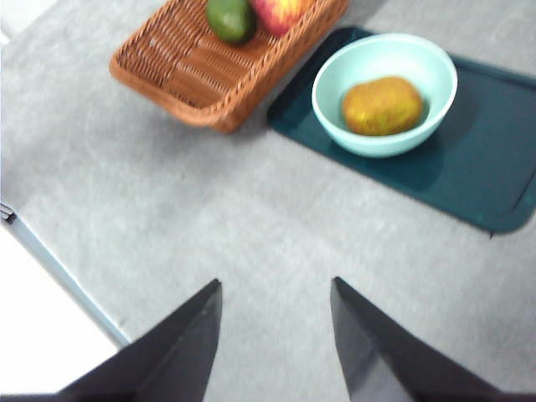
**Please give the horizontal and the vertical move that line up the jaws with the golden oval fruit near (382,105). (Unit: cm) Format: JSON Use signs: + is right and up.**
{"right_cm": 9.4, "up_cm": 3.0}

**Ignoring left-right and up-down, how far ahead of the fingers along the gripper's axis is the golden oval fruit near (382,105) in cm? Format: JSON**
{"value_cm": 23.4}

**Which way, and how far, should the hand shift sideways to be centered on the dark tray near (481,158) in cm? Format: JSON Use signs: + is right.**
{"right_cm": 18.1}

